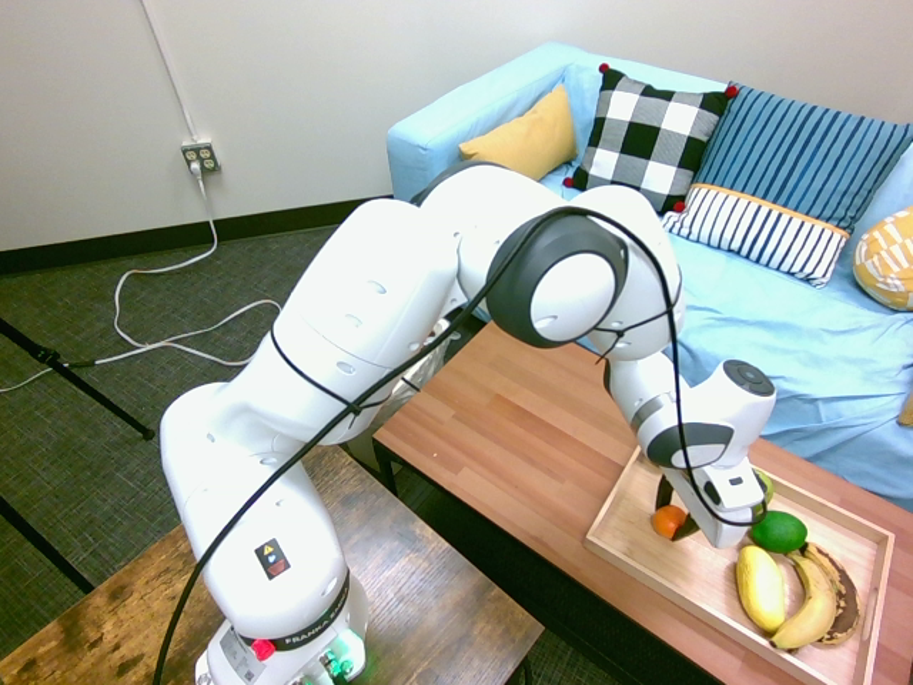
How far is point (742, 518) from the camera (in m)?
0.754
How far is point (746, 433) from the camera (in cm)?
71.5
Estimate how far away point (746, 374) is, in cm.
69.3
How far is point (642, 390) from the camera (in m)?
0.732
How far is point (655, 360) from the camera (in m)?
0.757
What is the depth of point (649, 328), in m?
0.525
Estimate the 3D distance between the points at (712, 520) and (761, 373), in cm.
22.8
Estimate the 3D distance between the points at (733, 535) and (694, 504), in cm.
7.3
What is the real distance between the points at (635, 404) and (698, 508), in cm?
21.8
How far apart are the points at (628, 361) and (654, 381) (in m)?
0.185
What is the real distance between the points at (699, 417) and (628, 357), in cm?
19.2
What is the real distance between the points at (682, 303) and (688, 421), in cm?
20.8
